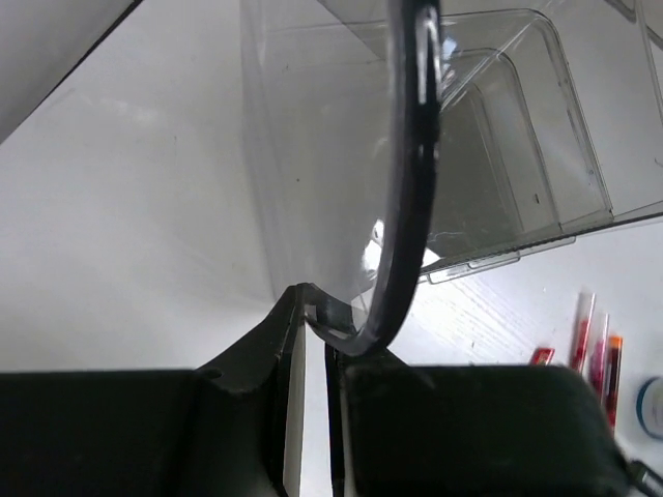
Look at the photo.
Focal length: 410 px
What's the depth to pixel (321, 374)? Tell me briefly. Pixel (321, 374) appears at a camera distance of 343 mm.
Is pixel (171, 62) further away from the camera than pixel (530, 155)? no
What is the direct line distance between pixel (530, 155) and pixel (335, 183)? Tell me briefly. The real-world distance between pixel (530, 155) and pixel (335, 183) is approximately 210 mm.
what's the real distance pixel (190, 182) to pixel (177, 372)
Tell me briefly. The distance separating pixel (190, 182) and pixel (177, 372) is roughly 330 mm.
